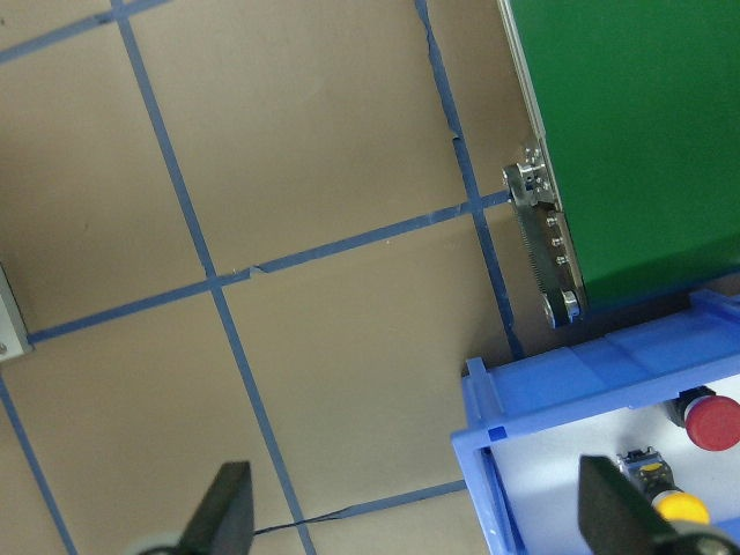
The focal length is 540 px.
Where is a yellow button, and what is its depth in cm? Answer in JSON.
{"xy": [679, 505], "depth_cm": 37.1}
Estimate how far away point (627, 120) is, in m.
0.361
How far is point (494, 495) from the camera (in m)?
0.398
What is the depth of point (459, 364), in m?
0.472
